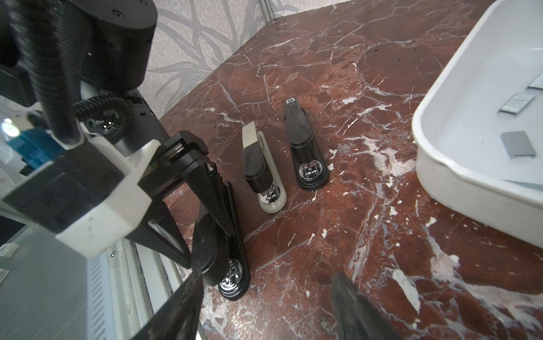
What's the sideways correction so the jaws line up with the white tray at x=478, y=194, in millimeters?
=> Something like 142 mm to the right.
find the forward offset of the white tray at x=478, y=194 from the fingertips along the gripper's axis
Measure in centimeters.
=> 4 cm.
